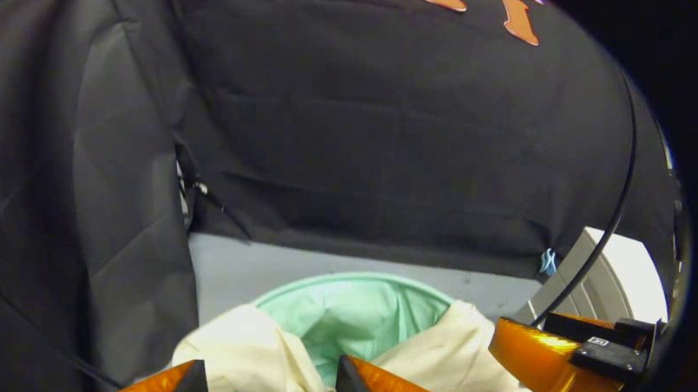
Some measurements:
Q1. Can you tell me which is farther away, the point at (161, 131) or the point at (332, 160)?
A1. the point at (332, 160)

Q2. Can you tell me which is farther away, the point at (122, 236) or the point at (448, 199)?
A2. the point at (448, 199)

Q3. Can you tell me which is farther away, the point at (256, 49) or the point at (395, 205)?
A3. the point at (395, 205)

